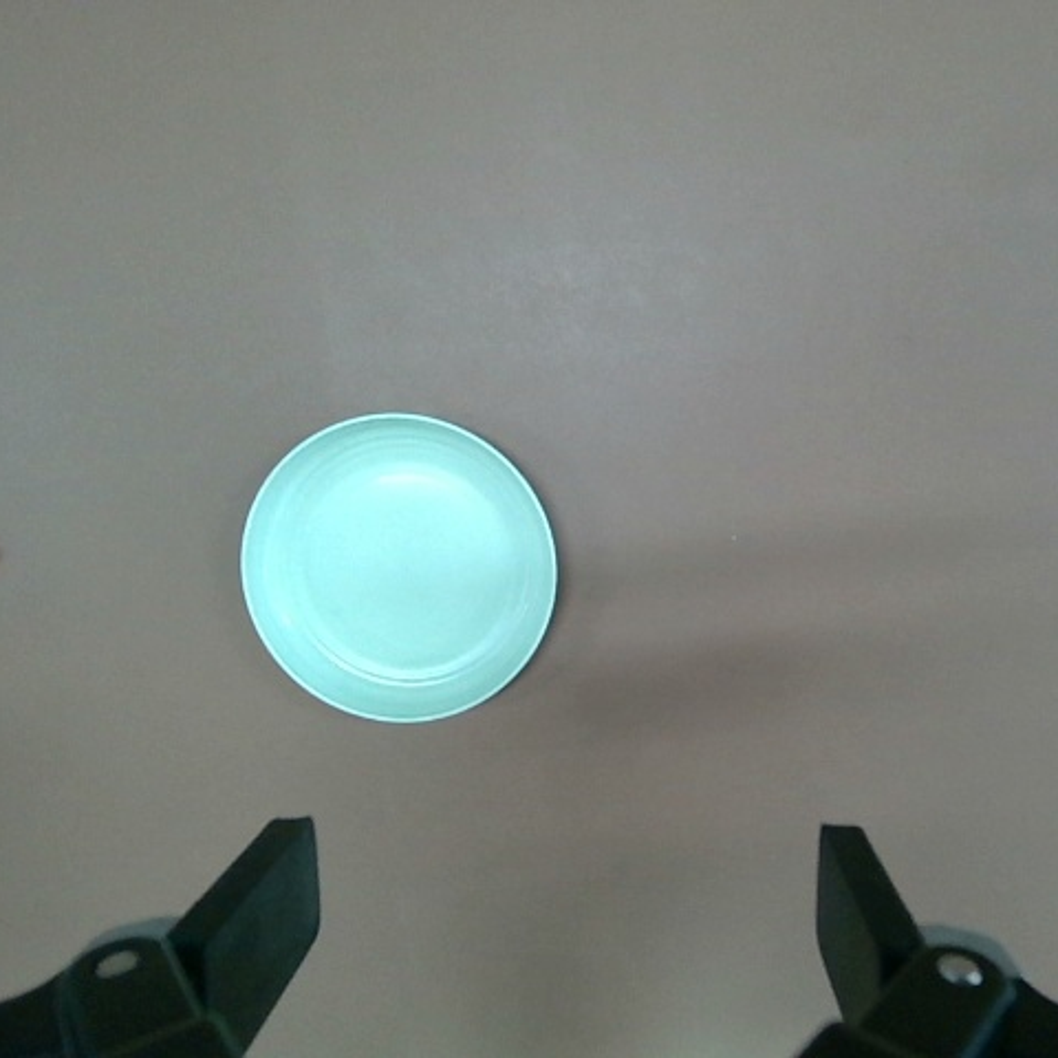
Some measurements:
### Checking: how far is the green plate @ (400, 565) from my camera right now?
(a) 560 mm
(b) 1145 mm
a

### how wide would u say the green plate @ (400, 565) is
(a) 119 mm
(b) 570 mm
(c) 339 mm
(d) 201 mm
d

